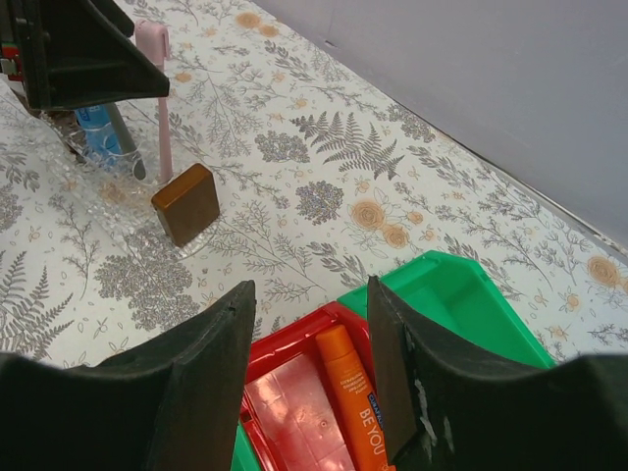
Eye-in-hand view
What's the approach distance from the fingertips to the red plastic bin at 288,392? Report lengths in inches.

~1.4 in

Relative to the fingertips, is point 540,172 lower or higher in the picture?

higher

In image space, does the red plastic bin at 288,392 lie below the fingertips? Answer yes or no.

yes

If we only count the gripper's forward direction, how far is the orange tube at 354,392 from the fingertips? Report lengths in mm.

~27 mm

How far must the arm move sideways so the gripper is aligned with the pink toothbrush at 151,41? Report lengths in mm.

121 mm left

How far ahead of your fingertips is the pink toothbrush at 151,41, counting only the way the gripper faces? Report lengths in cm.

~21.4 cm

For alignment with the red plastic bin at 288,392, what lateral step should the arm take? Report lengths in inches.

0.9 in left

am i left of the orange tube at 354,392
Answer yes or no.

yes

